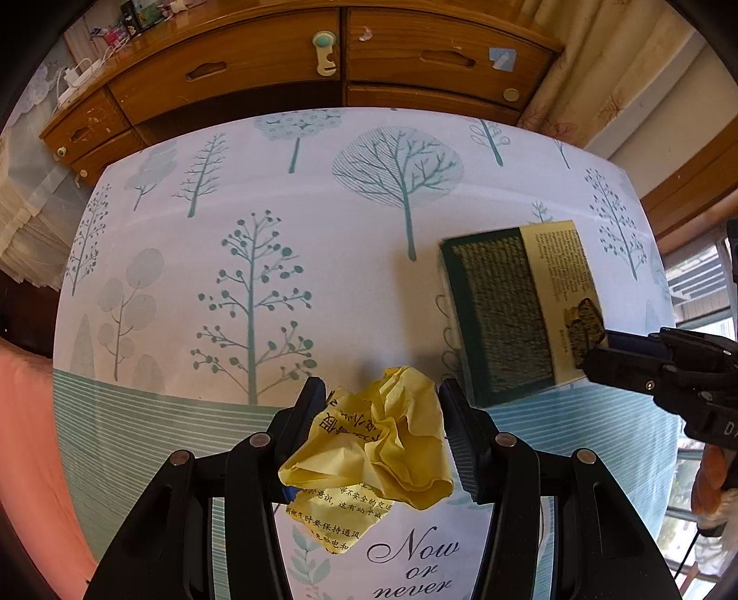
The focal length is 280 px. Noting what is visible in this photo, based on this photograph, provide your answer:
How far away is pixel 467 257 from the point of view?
14.3cm

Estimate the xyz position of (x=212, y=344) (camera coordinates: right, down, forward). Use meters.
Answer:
(-0.101, 0.018, 0.151)

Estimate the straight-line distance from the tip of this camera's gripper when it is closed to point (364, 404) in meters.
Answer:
0.05

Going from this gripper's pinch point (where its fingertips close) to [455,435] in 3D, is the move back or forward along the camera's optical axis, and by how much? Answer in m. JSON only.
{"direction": "back", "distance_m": 0.042}

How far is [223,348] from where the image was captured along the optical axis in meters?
0.15

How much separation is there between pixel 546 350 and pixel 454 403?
0.241ft

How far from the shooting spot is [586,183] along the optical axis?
0.21m

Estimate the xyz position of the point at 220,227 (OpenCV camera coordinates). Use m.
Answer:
(-0.110, -0.061, 0.169)

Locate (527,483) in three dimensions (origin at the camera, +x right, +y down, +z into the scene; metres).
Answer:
(0.037, 0.042, 0.054)

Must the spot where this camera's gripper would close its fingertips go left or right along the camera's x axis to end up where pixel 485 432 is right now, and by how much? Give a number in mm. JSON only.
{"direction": "right", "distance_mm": 34}

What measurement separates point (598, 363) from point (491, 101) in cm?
50.2

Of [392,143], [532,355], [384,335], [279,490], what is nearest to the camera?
[279,490]

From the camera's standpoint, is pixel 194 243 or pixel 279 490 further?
pixel 194 243

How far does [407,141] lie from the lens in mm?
196

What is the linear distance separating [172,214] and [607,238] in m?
0.37

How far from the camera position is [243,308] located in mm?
157

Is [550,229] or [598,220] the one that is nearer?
[550,229]

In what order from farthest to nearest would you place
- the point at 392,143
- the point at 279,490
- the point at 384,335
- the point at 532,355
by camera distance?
the point at 392,143 → the point at 384,335 → the point at 532,355 → the point at 279,490

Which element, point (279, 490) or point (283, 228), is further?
point (283, 228)

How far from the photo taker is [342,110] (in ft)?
0.67

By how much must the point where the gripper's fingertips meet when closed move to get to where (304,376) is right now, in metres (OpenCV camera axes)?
(-0.040, -0.001, 0.019)

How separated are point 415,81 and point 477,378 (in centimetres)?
48.2

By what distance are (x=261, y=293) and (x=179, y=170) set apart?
16.0 cm

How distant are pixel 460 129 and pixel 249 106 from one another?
1.446ft

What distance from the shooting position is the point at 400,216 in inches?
6.97

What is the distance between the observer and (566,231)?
13.3 cm

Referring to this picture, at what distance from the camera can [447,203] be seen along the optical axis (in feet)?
0.60
